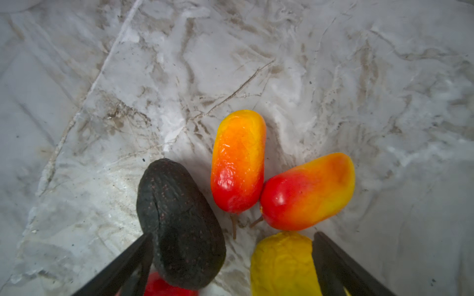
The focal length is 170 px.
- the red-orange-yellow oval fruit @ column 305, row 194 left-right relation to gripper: right
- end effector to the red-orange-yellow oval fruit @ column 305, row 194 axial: 30 millimetres
